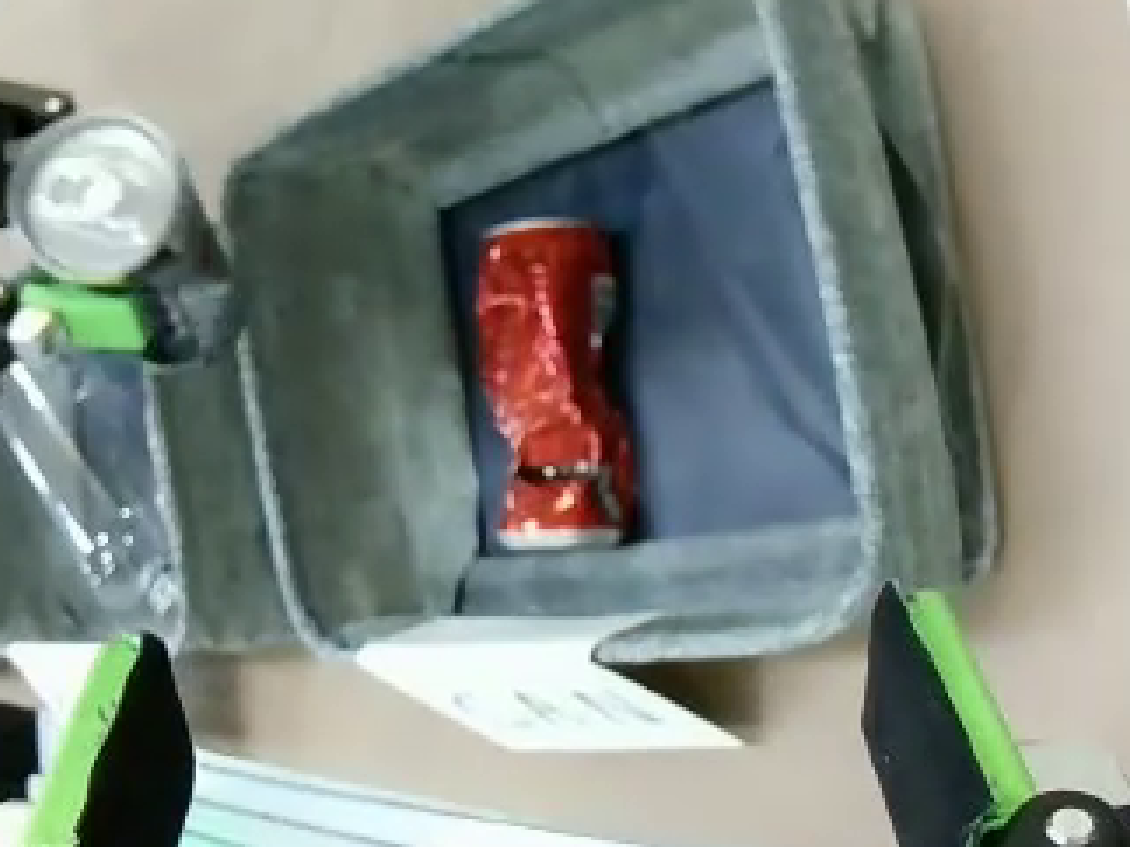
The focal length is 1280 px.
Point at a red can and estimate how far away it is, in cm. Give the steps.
Pixel: (551, 379)
Opposite edges: (535, 223), (568, 547)
Apparent size = sqrt((568 - 535)^2 + (547 - 223)^2) = 326 px
True size: about 12.6 cm
Distance = focal length * true size / apparent size = 1280 * 12.6 / 326 = 49.5 cm
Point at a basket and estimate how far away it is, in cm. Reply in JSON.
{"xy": [379, 397], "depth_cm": 58.3}
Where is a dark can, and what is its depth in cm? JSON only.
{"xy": [103, 197], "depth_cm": 36.5}
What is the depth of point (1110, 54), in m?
0.381
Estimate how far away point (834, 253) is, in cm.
34.4
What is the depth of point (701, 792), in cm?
48.4
